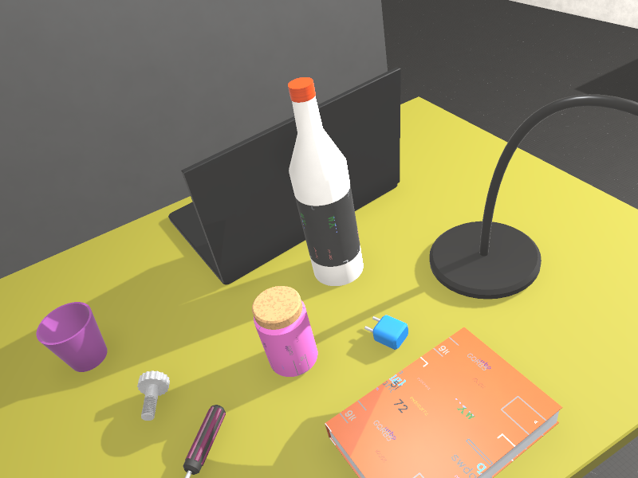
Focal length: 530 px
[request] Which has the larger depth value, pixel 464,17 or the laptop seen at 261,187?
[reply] Pixel 464,17 is the farther one.
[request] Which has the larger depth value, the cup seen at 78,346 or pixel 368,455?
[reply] The cup seen at 78,346 is the farther one.
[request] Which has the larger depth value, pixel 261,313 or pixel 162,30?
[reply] Pixel 162,30 is the farther one.
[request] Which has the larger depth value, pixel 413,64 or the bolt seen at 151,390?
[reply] Pixel 413,64 is the farther one.
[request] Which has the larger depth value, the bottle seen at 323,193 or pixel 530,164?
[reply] Pixel 530,164 is the farther one.
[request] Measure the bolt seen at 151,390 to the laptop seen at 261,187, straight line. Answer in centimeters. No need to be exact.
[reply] They're about 30 cm apart.
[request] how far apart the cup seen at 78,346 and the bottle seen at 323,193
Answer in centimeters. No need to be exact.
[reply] Straight line: 38 cm.
